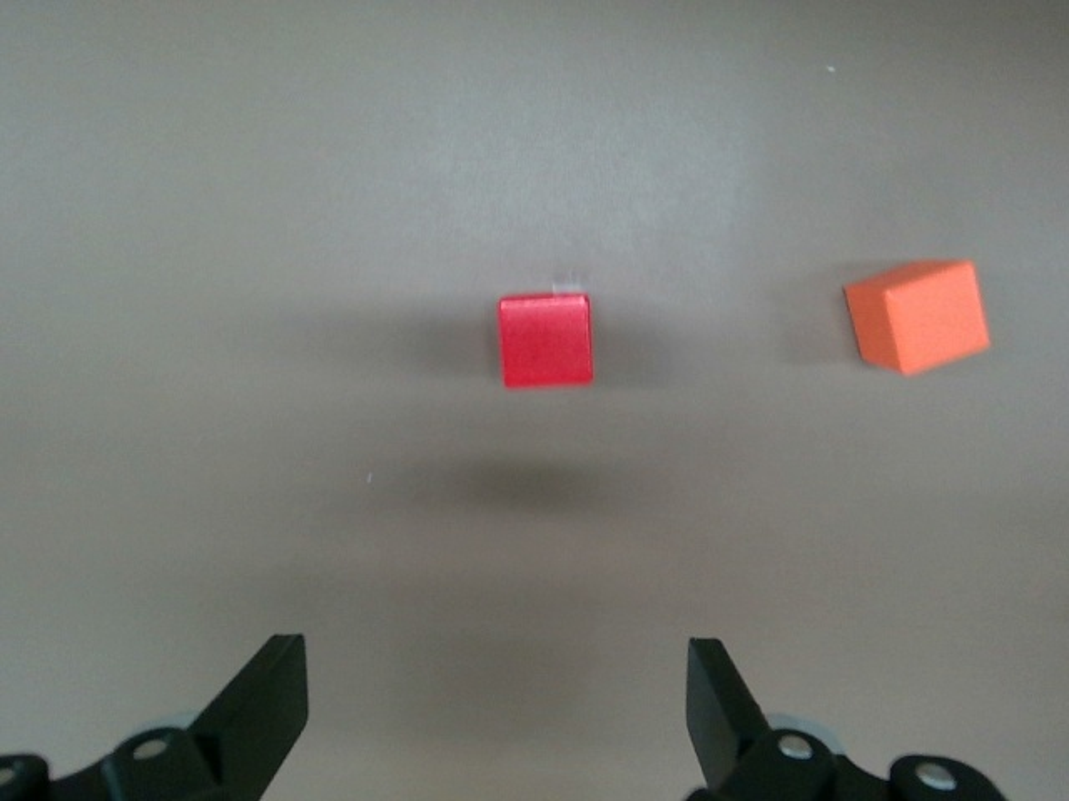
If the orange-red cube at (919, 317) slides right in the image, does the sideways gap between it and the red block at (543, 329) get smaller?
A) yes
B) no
B)
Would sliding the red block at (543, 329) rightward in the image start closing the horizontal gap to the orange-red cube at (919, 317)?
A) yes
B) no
A)
